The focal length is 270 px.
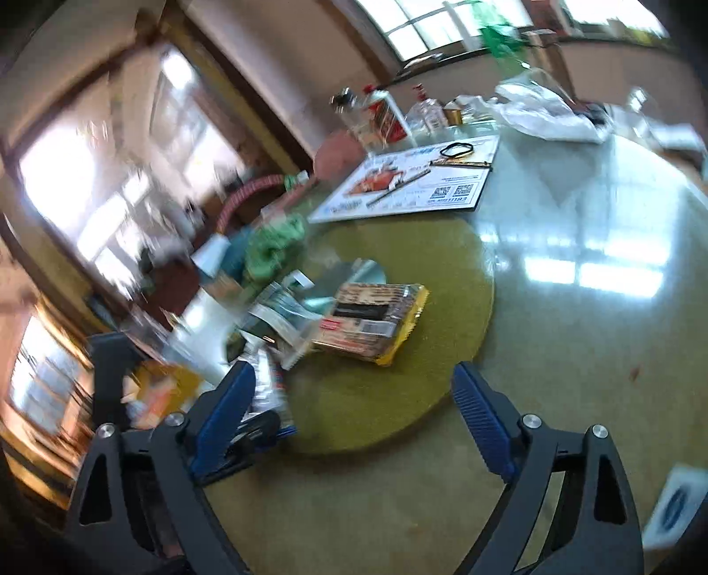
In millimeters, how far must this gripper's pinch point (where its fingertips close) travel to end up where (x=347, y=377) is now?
104

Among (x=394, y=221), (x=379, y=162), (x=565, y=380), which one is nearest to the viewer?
(x=565, y=380)

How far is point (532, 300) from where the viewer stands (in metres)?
0.179

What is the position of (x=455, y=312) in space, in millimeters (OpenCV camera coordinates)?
(85, 16, 210)

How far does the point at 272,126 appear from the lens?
149.5cm

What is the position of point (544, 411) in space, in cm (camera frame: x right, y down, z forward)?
(12.5, 7.7, 13.0)

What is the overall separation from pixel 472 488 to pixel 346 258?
286mm

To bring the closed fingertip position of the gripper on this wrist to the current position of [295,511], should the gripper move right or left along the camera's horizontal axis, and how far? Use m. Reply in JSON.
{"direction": "left", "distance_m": 0.050}

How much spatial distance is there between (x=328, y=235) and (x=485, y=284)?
0.265 meters

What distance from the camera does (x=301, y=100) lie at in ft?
4.887

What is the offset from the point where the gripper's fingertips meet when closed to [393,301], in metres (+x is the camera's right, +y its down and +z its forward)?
(0.033, -0.029, 0.088)

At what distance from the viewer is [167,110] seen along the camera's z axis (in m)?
2.145

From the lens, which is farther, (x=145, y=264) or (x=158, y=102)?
(x=158, y=102)

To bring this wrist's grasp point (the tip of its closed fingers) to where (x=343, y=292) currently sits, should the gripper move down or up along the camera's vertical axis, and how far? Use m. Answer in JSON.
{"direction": "up", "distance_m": 0.036}

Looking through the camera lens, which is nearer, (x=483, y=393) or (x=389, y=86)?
(x=483, y=393)

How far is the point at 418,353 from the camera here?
205mm

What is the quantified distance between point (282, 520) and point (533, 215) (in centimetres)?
37.6

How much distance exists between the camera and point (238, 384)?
94 mm

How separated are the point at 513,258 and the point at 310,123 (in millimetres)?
1868

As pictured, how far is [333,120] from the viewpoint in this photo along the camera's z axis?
1538mm

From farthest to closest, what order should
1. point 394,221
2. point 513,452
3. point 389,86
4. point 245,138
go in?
point 245,138 > point 389,86 > point 394,221 > point 513,452

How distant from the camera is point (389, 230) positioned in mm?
334

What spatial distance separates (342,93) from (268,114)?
4.077 ft

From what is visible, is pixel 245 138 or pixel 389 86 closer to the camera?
pixel 389 86

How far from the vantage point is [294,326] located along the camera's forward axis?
0.254 m

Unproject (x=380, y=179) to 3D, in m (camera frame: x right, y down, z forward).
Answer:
(0.052, -0.200, 0.453)

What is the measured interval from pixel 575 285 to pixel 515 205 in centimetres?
12.1
